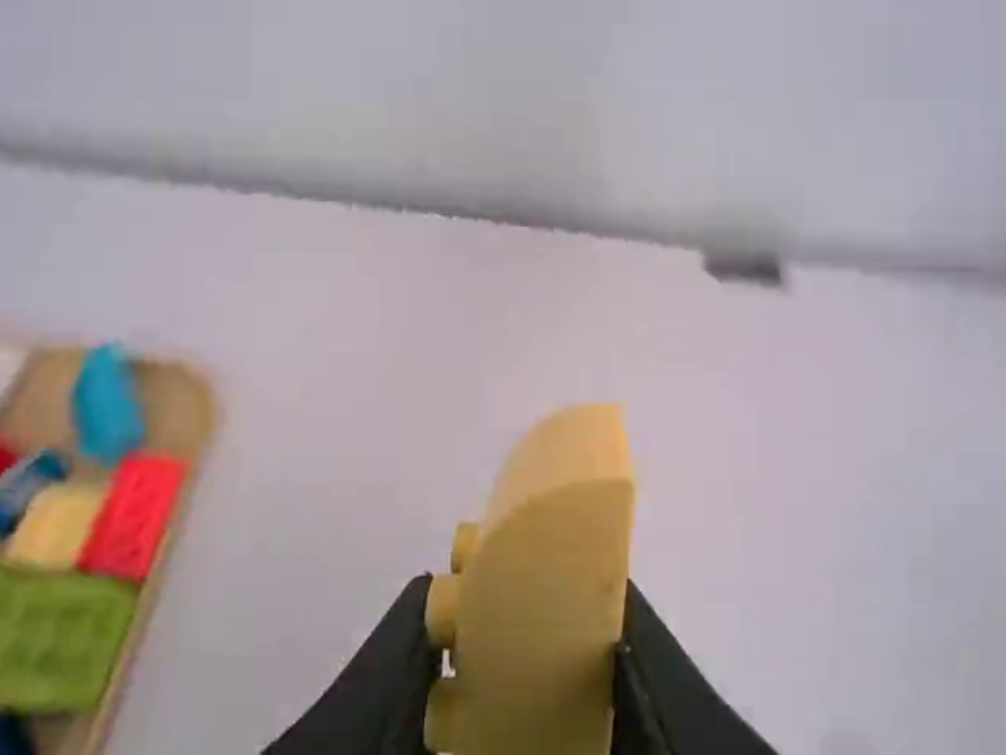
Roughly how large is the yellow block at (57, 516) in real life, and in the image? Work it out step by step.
Real size ~ 4.4 cm
Edges: (35, 566), (73, 483)
Size in pixels = sqrt((73 - 35)**2 + (566 - 483)**2) = 91 px
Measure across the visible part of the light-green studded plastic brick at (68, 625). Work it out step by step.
Real size ~ 6.0 cm
Edges: (68, 573), (68, 710)
Size in pixels = 710 - 573 = 137 px
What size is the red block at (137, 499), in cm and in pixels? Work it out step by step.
Real size ~ 6.3 cm
Edges: (110, 575), (153, 457)
Size in pixels = sqrt((153 - 110)**2 + (575 - 457)**2) = 126 px
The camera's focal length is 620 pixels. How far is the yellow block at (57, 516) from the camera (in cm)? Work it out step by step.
Distance from the camera = focal length * real size / size in pixels = 620 * 4.4 / 91 = 30.0 cm
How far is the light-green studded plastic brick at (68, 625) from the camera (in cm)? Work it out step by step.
Distance from the camera = focal length * real size / size in pixels = 620 * 6.0 / 137 = 27.2 cm
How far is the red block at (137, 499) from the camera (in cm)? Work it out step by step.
Distance from the camera = focal length * real size / size in pixels = 620 * 6.3 / 126 = 31.0 cm
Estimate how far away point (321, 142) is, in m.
0.447
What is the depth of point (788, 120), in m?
0.417
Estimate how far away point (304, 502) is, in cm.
35.0
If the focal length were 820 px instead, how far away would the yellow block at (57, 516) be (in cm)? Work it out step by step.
Distance from the camera = focal length * real size / size in pixels = 820 * 4.4 / 91 = 39.6 cm
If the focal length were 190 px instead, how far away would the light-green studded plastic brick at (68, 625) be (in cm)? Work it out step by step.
Distance from the camera = focal length * real size / size in pixels = 190 * 6.0 / 137 = 8.3 cm
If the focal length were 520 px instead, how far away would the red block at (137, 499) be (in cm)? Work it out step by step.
Distance from the camera = focal length * real size / size in pixels = 520 * 6.3 / 126 = 26.0 cm
